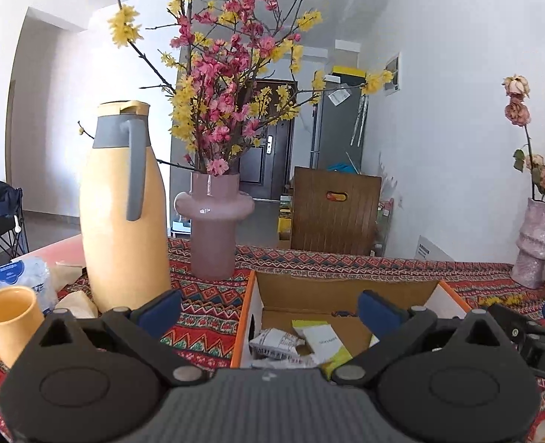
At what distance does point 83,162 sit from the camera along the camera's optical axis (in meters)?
2.626

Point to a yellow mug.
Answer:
(9, 324)

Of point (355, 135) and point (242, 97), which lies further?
point (355, 135)

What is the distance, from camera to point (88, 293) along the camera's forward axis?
39.4cm

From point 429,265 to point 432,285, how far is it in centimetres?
29.0

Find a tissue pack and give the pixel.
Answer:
(16, 277)

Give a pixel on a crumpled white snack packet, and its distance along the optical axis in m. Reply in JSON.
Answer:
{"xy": [277, 343], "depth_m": 0.304}

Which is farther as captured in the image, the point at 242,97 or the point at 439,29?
the point at 439,29

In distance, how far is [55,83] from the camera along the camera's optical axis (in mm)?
2348

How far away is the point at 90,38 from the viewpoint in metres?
2.195

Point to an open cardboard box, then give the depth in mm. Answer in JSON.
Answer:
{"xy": [348, 292], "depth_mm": 420}

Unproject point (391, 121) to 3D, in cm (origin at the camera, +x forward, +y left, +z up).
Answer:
(210.0, -100.5, 84.8)

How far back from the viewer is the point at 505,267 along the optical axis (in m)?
0.649

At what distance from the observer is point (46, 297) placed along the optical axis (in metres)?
0.300

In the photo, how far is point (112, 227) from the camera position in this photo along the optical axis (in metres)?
0.319

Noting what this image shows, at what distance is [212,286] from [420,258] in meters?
1.384

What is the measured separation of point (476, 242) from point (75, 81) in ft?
12.850

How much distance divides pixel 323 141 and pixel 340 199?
1.964 metres

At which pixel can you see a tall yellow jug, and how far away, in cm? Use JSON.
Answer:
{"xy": [122, 213], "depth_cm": 31.8}

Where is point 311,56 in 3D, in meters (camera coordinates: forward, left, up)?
(3.860, -0.619, 2.624)

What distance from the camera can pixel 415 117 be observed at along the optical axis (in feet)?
5.404

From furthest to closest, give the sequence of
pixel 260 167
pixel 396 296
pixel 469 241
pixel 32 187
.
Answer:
pixel 260 167
pixel 32 187
pixel 469 241
pixel 396 296

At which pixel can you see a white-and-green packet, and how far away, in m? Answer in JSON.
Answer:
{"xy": [327, 343], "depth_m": 0.331}
